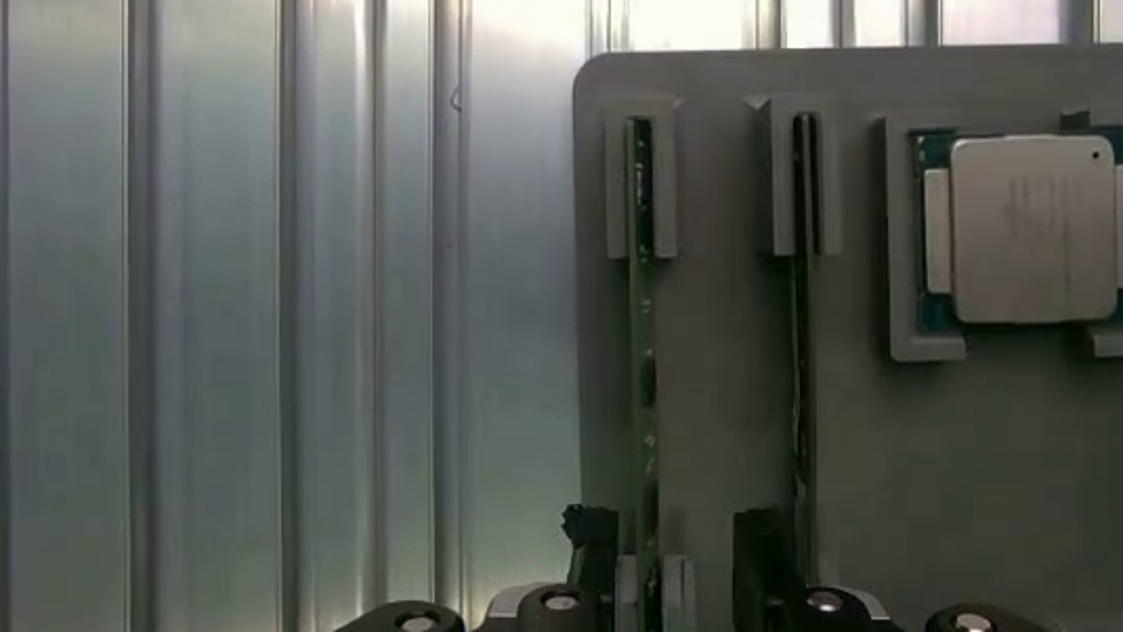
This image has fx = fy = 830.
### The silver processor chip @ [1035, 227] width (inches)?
1.5 in.

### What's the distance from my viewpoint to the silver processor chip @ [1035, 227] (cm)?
18.8 cm.

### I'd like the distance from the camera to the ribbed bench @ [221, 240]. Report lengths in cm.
20.9 cm.

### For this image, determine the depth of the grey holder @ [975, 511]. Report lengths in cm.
20.1 cm.

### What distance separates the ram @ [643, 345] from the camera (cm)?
18.7 cm.

